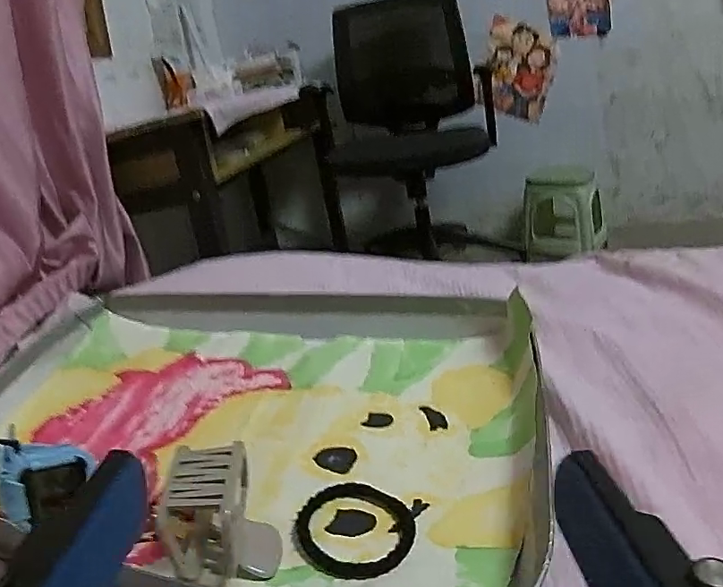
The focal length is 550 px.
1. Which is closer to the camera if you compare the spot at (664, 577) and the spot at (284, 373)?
The nearer one is the spot at (664, 577).
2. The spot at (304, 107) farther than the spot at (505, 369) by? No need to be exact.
by 130 centimetres
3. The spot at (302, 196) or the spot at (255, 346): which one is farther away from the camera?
The spot at (302, 196) is deeper.
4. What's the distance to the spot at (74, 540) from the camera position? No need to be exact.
It's roughly 7 centimetres from the lens.
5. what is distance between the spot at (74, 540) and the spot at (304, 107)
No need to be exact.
That's roughly 168 centimetres.
